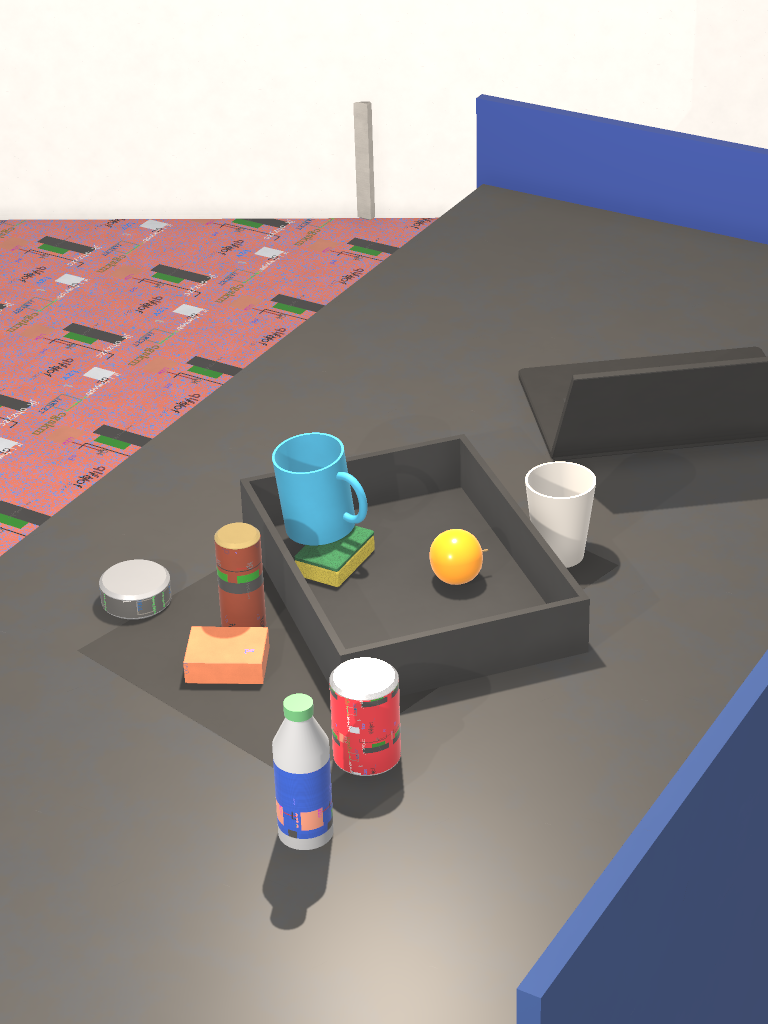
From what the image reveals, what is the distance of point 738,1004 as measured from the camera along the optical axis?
6.953ft

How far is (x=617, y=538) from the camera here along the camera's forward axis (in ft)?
9.089

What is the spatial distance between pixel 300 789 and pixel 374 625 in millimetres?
407

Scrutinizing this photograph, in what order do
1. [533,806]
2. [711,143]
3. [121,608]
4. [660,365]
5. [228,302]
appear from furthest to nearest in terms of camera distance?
1. [228,302]
2. [711,143]
3. [660,365]
4. [121,608]
5. [533,806]

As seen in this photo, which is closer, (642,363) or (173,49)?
(642,363)

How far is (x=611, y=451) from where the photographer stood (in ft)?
9.624

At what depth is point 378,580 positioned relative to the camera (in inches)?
106.31

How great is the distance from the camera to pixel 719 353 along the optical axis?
10.316 feet

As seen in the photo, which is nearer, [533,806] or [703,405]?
[533,806]

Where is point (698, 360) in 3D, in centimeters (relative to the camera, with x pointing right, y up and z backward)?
(44.4, 21.4, -312.9)

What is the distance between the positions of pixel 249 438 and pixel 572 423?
0.454 m

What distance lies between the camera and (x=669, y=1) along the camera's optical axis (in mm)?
5390

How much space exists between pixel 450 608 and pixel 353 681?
12.69 inches

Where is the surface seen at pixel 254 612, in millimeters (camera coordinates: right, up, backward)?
(-151, -117, -2591)

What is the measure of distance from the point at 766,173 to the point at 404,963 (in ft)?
5.510

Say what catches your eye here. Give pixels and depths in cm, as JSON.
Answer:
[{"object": "can", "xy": [365, 716], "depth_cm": 234.1}, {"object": "bottle", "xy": [302, 777], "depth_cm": 224.0}]

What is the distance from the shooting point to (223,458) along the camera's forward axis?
9.713 feet

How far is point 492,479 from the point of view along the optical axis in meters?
2.754
